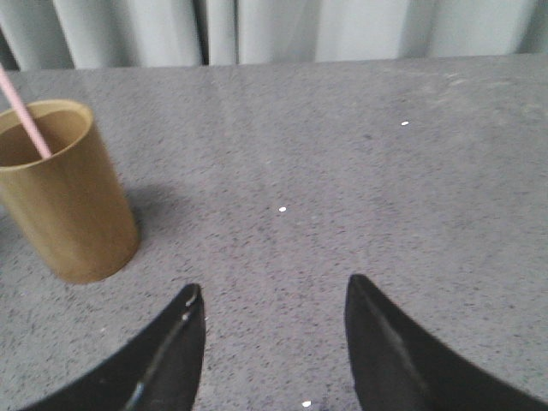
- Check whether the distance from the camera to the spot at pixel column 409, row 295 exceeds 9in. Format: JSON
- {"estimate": true}
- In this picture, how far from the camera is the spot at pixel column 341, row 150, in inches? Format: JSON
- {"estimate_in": 18}
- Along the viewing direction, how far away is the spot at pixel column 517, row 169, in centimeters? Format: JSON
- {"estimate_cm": 44}
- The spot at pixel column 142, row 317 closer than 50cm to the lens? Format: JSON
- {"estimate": true}
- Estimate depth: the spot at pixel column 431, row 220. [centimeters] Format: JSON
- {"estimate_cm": 39}
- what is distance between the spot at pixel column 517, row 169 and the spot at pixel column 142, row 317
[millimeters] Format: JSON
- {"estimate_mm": 389}
